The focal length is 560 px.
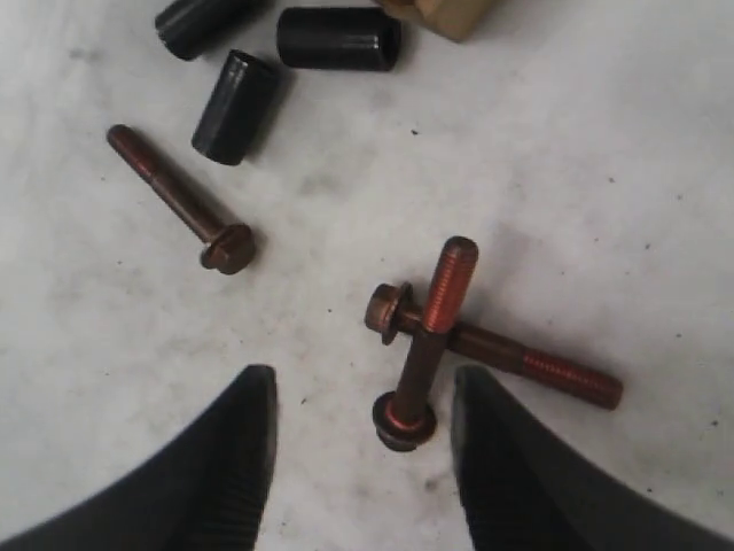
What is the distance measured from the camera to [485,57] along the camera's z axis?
6.39 inches

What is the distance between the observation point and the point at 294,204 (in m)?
0.192

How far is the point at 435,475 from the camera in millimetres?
185

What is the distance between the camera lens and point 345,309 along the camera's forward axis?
189mm

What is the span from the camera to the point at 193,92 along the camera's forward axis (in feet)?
0.663

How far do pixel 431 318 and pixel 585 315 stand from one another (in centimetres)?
4.4

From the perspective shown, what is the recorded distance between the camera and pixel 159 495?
0.069 meters

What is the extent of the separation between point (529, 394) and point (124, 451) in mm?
173

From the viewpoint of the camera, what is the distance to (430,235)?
0.573ft

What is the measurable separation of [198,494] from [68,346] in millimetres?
205

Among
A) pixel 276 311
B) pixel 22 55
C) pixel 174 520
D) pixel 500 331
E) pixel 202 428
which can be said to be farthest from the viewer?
pixel 22 55

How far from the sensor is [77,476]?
25.3cm

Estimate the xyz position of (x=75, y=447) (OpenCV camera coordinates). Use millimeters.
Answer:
(-130, 87, 251)

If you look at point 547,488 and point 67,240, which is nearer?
point 547,488

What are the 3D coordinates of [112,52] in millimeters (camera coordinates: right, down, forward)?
(-97, -75, 213)

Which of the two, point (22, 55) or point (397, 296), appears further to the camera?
point (22, 55)

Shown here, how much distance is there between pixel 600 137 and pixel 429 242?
5.7 cm

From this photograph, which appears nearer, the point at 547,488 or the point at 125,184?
the point at 547,488

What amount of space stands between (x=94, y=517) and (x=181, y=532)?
0.011 metres

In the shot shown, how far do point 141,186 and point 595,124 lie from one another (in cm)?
16.3

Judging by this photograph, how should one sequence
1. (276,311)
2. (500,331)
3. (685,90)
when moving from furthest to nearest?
(276,311) > (500,331) > (685,90)

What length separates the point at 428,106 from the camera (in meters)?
0.170

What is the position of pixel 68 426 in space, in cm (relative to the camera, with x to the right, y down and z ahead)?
(-13.3, 7.8, 25.0)
